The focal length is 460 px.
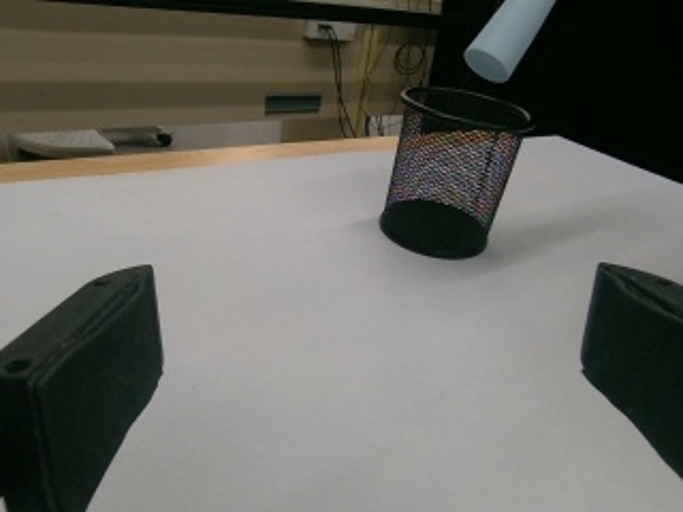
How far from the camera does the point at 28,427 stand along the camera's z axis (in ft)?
0.178

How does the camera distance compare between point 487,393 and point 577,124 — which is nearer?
point 487,393

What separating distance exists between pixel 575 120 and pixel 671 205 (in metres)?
0.721

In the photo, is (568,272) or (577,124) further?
(577,124)

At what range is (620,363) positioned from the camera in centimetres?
8.6

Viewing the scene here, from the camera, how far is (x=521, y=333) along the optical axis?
269mm

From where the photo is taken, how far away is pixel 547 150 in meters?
0.603

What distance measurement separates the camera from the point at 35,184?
0.340 metres

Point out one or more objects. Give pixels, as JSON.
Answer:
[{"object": "mesh cup", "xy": [453, 173]}]

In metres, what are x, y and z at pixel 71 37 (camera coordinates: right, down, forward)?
(-0.692, -0.560, 1.148)

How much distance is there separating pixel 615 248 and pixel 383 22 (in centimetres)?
114.9

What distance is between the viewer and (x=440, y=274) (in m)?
0.312

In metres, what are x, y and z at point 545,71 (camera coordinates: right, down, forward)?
(0.513, -0.466, 1.188)

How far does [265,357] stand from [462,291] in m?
0.138

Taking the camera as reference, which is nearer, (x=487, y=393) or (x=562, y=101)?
(x=487, y=393)

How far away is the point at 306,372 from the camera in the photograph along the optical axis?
219 mm

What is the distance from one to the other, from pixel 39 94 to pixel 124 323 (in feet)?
4.630

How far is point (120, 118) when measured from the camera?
4.361ft
